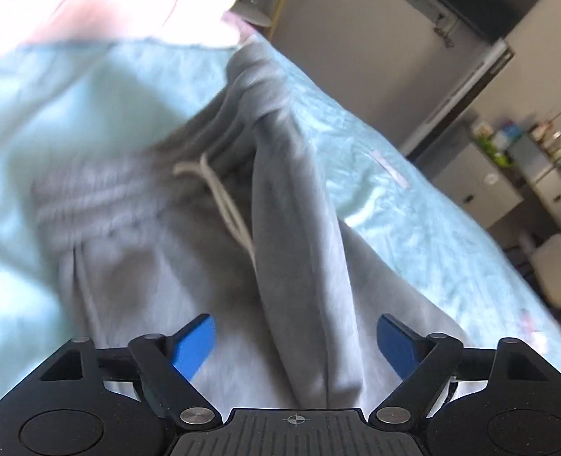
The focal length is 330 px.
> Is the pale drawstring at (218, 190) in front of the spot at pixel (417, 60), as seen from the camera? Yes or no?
yes
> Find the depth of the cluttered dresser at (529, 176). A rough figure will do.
48 inches
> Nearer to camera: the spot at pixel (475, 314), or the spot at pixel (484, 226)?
the spot at pixel (475, 314)
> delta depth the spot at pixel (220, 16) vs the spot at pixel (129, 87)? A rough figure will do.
5 inches
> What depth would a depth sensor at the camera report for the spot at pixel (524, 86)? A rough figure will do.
50 inches
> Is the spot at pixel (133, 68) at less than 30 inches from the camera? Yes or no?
yes
